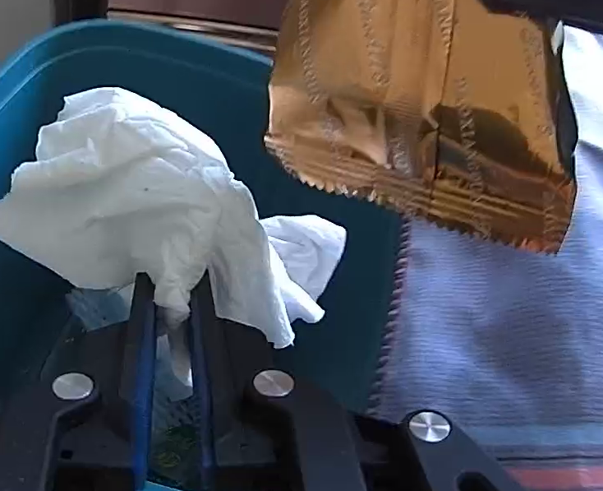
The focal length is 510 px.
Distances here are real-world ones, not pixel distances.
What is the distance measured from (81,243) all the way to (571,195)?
0.399 ft

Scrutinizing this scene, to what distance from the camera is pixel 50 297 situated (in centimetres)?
29.1

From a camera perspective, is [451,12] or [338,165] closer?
[451,12]

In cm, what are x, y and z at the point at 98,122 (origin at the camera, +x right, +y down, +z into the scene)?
(-4.9, -3.0, 11.3)

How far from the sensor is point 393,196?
13.3 cm

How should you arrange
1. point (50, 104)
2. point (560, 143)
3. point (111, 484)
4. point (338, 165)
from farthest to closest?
point (50, 104) > point (338, 165) > point (560, 143) > point (111, 484)

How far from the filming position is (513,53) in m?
0.111

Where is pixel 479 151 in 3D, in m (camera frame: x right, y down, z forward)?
(0.046, -0.021, 0.121)

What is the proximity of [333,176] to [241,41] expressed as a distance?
578mm

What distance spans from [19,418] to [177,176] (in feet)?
0.229

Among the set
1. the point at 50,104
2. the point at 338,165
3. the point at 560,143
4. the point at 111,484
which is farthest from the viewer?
the point at 50,104

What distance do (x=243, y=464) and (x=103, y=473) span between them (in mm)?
21

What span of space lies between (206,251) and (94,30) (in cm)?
15.9

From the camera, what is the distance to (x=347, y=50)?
0.125 meters

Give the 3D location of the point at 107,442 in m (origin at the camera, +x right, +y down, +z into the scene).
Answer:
(-0.028, 0.032, 0.072)

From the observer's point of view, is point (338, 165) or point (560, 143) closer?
point (560, 143)

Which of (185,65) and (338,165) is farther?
(185,65)

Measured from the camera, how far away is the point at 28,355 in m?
0.280

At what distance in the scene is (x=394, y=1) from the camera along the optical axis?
118 millimetres

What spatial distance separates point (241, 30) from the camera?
63.5 centimetres

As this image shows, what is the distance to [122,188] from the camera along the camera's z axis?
0.379 feet

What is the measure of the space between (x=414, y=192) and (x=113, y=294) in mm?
82

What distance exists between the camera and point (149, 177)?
117mm
